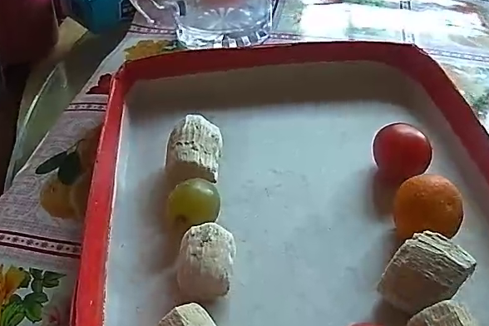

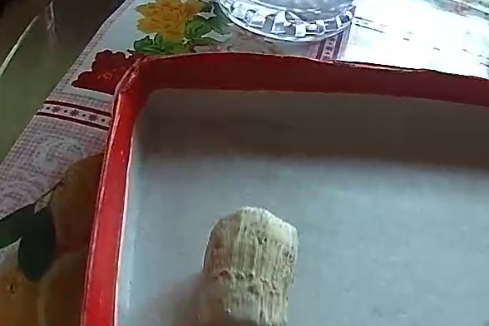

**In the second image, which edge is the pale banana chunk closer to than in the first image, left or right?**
left

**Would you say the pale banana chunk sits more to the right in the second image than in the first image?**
no

